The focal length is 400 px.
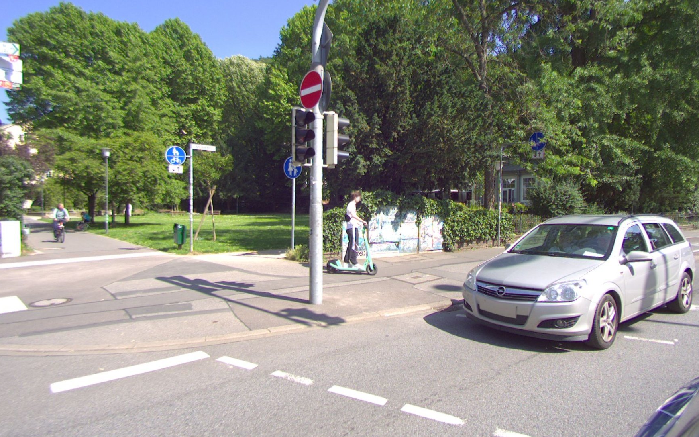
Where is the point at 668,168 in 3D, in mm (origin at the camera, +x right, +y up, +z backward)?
(15779, 2370, -19657)

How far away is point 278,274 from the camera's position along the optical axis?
8883 millimetres

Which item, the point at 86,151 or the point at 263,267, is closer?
the point at 263,267

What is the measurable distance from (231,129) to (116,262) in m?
66.1

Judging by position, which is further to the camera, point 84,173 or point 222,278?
point 84,173

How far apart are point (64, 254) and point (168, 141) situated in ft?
191

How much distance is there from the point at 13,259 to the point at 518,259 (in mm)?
13727

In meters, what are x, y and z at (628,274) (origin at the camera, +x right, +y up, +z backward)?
(3.34, -0.64, -4.79)

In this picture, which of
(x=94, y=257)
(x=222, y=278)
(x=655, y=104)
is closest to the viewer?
(x=222, y=278)

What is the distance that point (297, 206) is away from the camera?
72454 mm

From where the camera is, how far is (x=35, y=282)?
8471mm

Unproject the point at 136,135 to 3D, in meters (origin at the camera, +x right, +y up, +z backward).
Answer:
(-13.26, 5.01, -24.77)

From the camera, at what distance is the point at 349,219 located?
30.7 ft

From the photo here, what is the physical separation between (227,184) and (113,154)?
124 feet

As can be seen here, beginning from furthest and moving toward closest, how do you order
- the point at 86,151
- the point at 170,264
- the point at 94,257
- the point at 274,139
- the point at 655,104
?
the point at 274,139 > the point at 86,151 > the point at 655,104 > the point at 94,257 > the point at 170,264

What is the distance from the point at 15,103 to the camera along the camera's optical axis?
187 ft

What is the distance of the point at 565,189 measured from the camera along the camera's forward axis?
17.2 m

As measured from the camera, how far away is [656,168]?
68.5ft

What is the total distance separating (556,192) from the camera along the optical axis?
1743 cm

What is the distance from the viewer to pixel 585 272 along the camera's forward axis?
15.0 ft

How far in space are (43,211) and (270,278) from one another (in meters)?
62.9

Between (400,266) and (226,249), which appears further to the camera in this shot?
(226,249)

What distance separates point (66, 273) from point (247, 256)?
14.9ft
